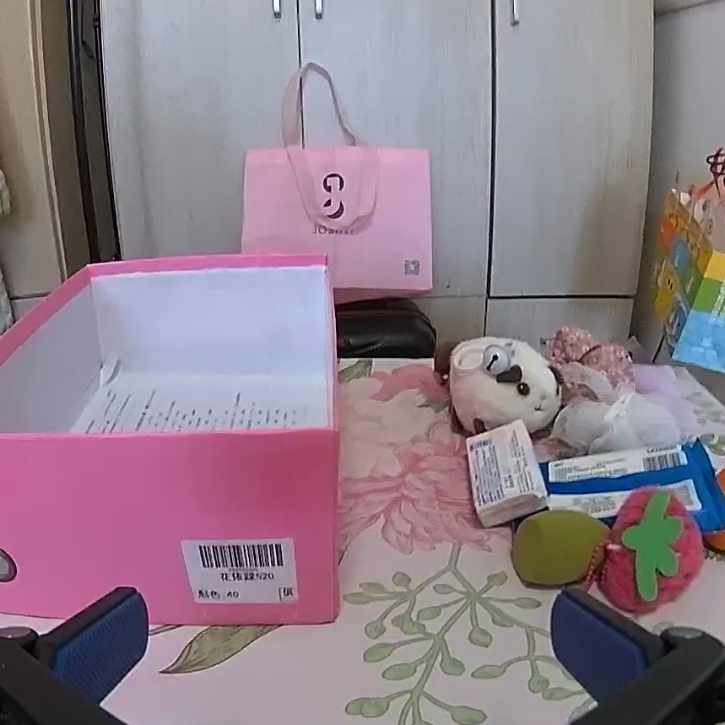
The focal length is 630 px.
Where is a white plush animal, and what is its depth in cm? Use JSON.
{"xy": [502, 381], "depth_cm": 41.4}
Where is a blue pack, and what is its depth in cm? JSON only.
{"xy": [591, 484], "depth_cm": 36.5}
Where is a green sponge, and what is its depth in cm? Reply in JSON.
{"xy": [554, 544], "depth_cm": 30.6}
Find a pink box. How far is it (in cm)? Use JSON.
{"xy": [178, 484], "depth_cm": 25.4}
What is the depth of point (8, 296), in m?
1.219
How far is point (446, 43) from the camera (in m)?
0.954
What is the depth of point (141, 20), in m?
0.883
